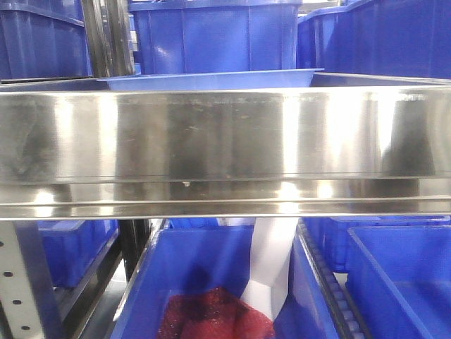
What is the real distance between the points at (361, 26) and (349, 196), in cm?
58.1
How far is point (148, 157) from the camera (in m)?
0.261
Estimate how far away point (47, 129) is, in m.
0.256
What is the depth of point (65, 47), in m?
0.896
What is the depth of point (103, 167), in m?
0.262
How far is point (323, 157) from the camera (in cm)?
26.1
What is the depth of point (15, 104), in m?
0.252
